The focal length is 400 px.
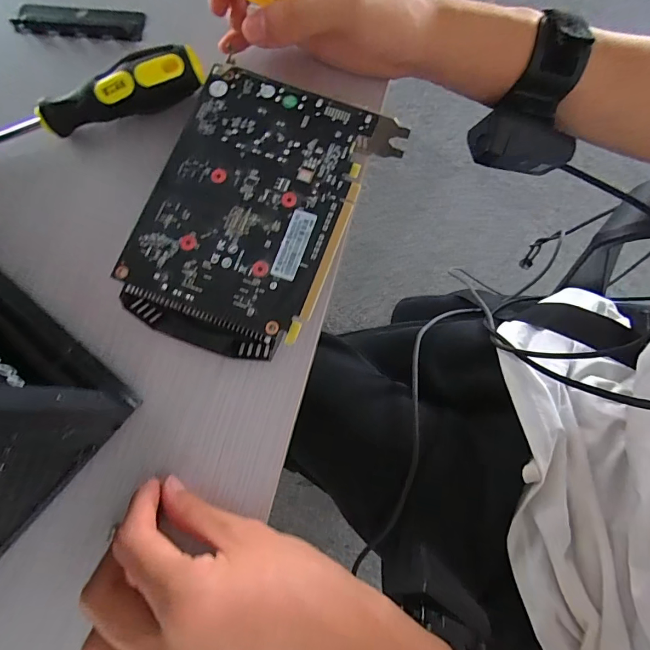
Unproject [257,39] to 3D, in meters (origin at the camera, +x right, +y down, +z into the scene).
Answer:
(-0.038, -0.162, 0.228)

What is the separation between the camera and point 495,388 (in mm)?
383

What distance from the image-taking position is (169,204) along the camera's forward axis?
0.228 meters

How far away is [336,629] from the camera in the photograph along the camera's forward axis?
0.577 ft

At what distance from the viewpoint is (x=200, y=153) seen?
23.3 cm

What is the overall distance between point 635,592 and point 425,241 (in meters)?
0.898

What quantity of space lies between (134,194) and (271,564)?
0.814ft

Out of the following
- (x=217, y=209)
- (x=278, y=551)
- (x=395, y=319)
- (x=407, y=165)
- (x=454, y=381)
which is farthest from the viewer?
(x=407, y=165)

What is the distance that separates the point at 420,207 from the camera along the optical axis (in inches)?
43.43

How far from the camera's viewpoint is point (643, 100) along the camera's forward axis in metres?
0.266

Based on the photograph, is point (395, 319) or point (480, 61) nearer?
point (480, 61)

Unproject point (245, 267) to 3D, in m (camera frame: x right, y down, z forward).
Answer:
(-0.043, -0.031, 0.220)

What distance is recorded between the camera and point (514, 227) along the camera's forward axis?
1079 millimetres

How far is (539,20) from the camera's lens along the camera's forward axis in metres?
0.250

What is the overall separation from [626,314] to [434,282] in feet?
2.115

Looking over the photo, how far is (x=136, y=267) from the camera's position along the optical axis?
22.1cm

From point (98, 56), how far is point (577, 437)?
1.565ft

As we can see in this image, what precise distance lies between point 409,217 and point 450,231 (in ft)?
0.383

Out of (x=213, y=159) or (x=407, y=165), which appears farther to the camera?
(x=407, y=165)

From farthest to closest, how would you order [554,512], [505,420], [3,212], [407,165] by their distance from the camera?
[407,165] > [505,420] > [554,512] > [3,212]

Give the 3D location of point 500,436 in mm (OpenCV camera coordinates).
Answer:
(157, 100, 360)

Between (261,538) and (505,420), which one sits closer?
(261,538)

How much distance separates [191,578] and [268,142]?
22.4 centimetres
